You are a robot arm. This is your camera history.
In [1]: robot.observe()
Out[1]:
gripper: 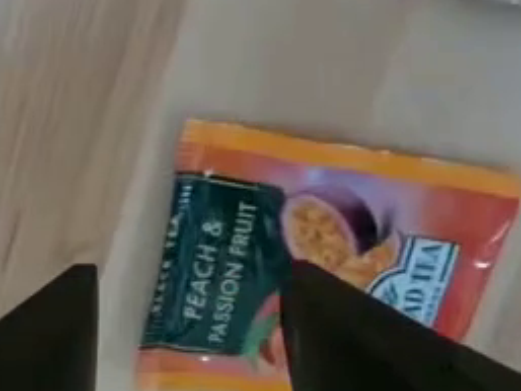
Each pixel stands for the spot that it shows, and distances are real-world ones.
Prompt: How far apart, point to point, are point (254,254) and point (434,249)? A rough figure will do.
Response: Approx. 0.04m

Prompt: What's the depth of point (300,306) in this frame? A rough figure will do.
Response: Approx. 0.10m

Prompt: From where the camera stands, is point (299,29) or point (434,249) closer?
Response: Point (299,29)

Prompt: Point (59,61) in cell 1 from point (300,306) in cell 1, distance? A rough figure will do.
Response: Approx. 0.07m

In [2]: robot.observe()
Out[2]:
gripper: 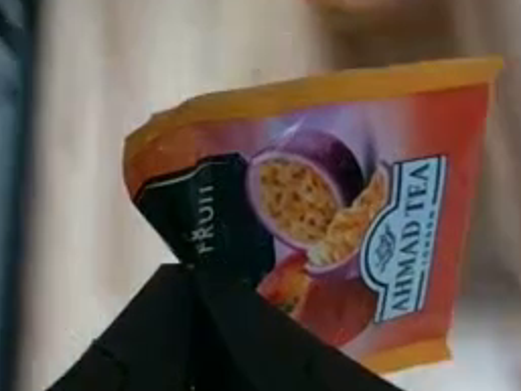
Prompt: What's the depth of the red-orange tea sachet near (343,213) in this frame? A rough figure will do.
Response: Approx. 0.12m

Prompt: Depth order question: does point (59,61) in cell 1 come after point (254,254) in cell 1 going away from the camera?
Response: No

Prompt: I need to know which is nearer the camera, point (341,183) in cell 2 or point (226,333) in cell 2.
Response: Point (226,333) in cell 2

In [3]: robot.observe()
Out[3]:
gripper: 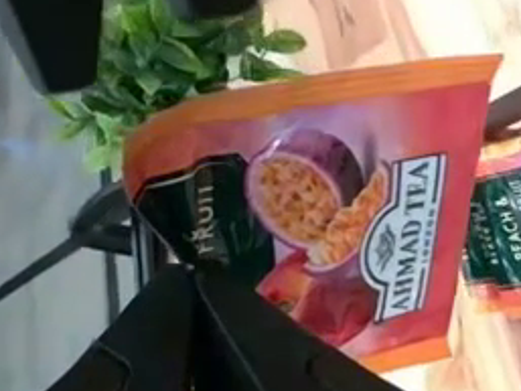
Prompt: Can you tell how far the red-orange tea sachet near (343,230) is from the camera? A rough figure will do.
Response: Approx. 0.12m

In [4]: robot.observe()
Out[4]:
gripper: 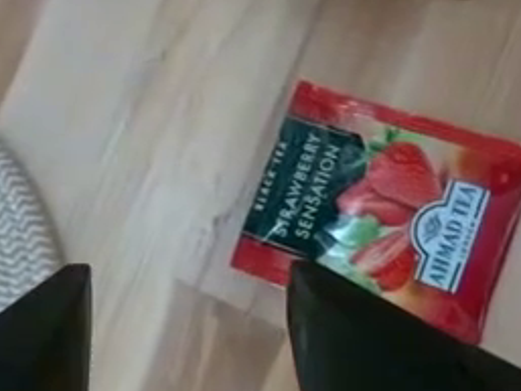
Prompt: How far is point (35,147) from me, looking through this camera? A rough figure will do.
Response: Approx. 0.24m

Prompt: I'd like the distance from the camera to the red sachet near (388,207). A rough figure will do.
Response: Approx. 0.21m

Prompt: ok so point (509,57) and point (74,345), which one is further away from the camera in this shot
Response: Point (509,57)

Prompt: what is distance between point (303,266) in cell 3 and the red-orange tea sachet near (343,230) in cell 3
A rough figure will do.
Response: Approx. 0.01m

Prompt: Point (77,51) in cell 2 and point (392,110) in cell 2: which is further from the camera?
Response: Point (77,51) in cell 2

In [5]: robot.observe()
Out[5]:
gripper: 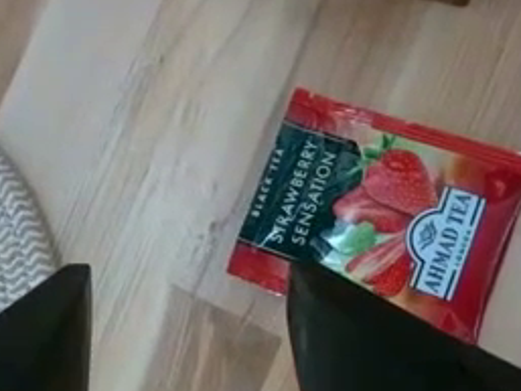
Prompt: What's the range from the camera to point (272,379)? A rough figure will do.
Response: Approx. 0.21m

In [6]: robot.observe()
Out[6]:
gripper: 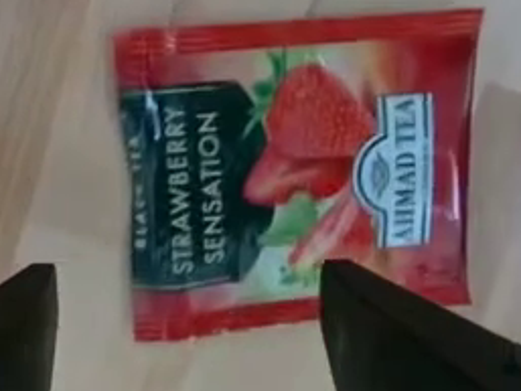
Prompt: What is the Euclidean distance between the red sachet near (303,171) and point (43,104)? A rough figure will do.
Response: Approx. 0.06m

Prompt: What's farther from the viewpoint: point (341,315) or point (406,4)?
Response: Point (406,4)

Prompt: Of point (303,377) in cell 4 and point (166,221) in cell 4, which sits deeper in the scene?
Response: Point (166,221) in cell 4

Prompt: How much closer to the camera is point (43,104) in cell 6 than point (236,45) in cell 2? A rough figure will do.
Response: 0.32m

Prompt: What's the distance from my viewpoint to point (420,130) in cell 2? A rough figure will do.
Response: Approx. 0.12m

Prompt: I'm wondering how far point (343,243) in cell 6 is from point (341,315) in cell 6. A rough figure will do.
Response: Approx. 0.05m

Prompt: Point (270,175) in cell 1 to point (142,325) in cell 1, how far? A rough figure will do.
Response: Approx. 0.05m

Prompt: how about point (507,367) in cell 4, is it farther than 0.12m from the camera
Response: No

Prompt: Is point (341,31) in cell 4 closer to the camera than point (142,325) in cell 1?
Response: No

